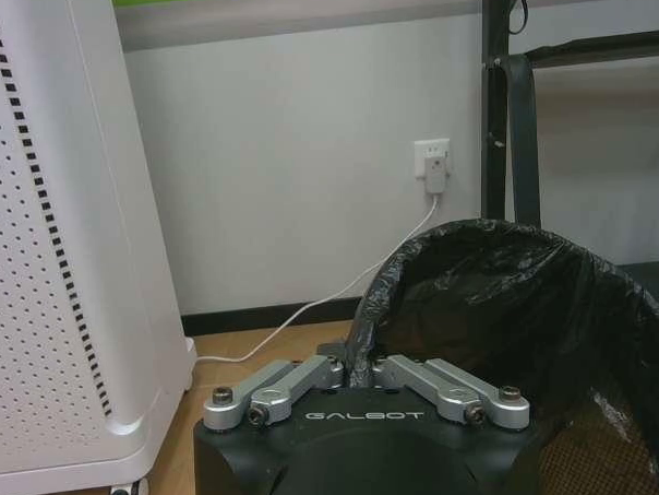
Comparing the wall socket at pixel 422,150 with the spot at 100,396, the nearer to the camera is the spot at 100,396.
